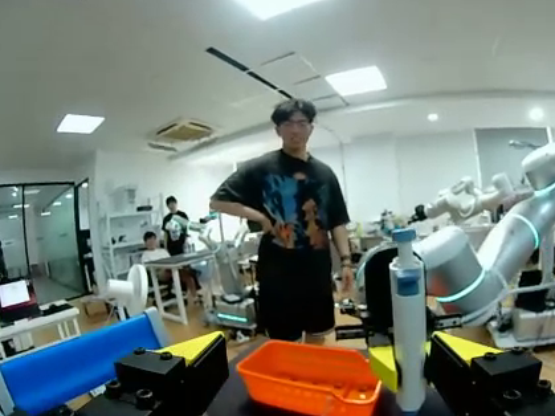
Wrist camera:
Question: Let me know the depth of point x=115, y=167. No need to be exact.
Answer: approx. 4.4 meters

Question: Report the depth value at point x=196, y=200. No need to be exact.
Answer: approx. 6.0 meters

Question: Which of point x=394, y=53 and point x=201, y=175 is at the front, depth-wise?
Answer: point x=394, y=53

